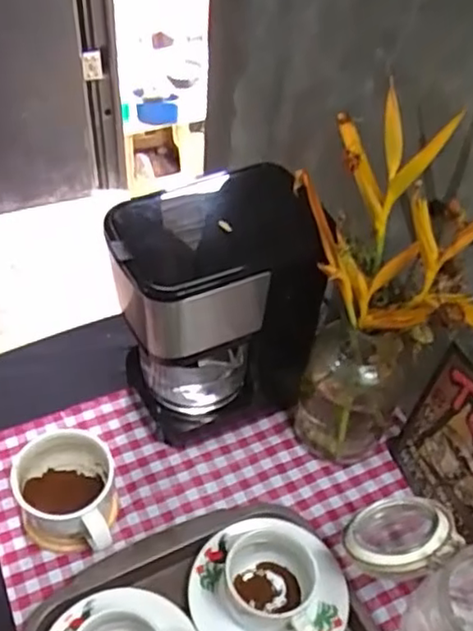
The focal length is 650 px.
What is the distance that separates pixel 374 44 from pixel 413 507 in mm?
446

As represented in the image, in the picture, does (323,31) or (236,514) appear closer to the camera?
(236,514)

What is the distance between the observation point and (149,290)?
53.6cm

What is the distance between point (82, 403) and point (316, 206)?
35.9cm

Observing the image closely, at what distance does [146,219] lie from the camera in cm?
61.0

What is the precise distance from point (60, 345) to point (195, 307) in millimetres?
306

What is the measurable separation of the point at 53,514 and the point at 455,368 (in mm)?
393

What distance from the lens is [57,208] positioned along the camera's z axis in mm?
1915

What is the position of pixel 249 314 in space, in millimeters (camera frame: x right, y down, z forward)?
(11, 0, 598)

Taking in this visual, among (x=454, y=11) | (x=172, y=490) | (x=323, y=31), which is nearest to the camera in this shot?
(x=454, y=11)

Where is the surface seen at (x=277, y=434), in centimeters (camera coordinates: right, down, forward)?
(4.7, 13.8, 74.0)

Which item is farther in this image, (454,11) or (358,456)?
(358,456)

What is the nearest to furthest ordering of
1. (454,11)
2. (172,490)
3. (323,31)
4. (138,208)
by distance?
(454,11), (138,208), (172,490), (323,31)

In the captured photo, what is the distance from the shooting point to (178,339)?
58.5cm

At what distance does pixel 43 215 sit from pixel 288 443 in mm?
1392

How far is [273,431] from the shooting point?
2.437ft

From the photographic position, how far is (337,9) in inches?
27.89

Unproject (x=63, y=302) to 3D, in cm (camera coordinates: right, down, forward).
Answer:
(-48.8, -3.5, 181.9)

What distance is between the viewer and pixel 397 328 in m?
0.568

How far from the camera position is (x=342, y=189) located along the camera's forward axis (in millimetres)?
798

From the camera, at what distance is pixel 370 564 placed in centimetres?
55.4

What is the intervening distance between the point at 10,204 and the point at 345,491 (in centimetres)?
150.0
